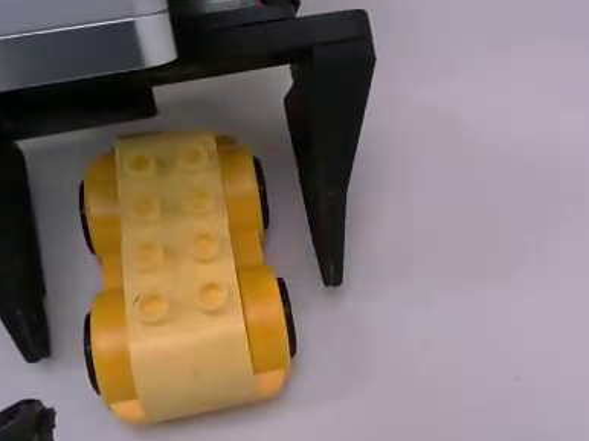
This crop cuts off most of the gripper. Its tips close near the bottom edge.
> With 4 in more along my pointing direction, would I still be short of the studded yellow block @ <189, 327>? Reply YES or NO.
NO
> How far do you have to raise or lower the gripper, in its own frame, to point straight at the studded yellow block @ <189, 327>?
down by 1.1 in
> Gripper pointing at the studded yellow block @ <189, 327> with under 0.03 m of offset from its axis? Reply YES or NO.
NO
